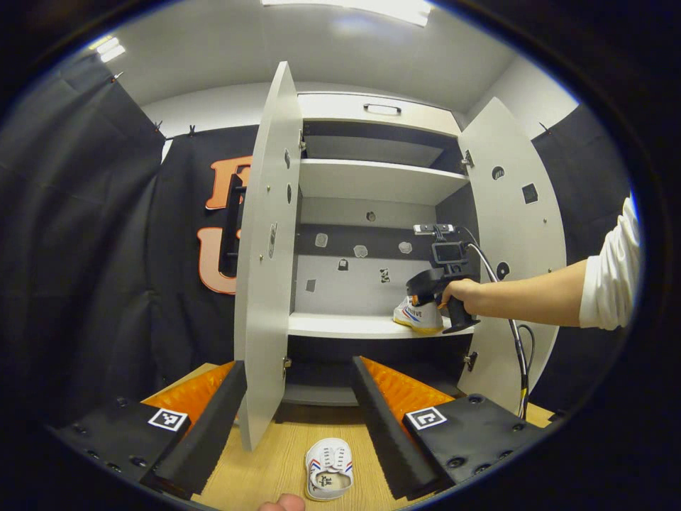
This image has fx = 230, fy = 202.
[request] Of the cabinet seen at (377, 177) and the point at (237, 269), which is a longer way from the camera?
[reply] The cabinet seen at (377, 177).
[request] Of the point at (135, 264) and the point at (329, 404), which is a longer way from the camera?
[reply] The point at (135, 264).
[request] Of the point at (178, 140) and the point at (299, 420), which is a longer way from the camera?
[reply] The point at (178, 140).
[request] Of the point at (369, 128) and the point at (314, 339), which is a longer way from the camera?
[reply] The point at (314, 339).
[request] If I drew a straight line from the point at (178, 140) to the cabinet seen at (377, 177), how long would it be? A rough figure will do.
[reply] About 103 centimetres.
